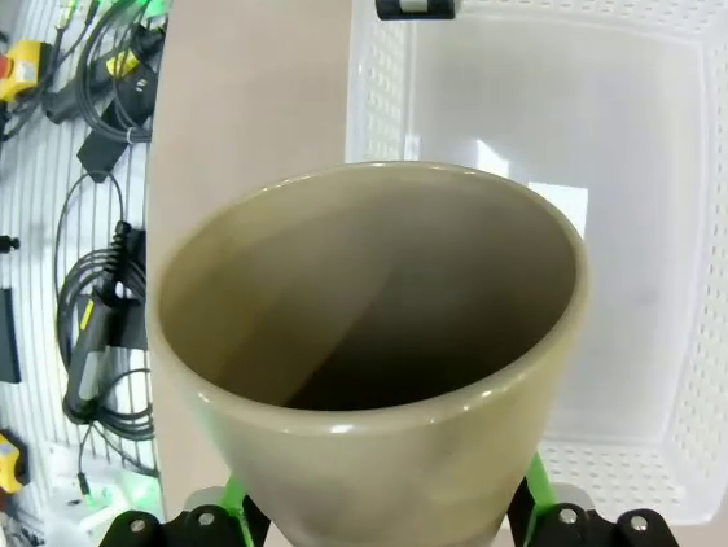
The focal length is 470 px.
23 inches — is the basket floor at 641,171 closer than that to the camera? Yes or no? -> yes
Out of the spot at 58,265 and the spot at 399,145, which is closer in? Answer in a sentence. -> Of the spot at 58,265 and the spot at 399,145, the shallower in depth is the spot at 399,145.
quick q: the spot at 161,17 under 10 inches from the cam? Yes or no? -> no
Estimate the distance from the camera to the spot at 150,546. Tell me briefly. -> The camera depth at the spot at 150,546 is 3 inches.
